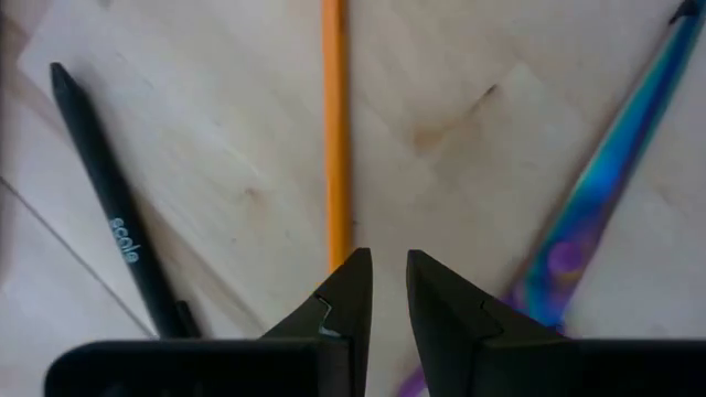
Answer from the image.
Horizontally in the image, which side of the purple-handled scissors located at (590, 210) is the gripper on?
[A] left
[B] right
A
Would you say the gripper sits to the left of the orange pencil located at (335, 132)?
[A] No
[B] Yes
A
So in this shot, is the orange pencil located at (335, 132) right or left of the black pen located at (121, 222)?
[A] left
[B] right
B
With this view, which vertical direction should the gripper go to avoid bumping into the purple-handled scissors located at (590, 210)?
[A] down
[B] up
A
